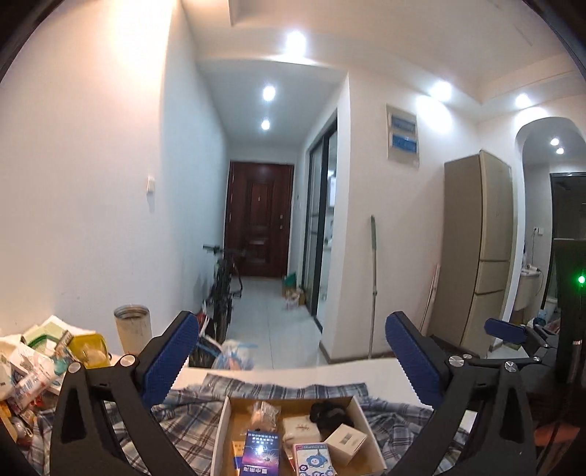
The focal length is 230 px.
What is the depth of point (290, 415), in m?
0.337
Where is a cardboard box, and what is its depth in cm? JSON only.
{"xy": [293, 435], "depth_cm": 24.7}
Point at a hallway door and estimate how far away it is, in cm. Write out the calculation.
Position in the image: (258, 219)
Opposite edges: (254, 276), (261, 163)
Size in pixels = √((261 − 254)² + (276 − 163)²) = 113 px
Physical size ≈ 214.3 cm
Depth = focal length × physical size ÷ size in pixels = 230 × 214.3 ÷ 113 = 436.2 cm
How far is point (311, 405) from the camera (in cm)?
34.4
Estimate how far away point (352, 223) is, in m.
1.527
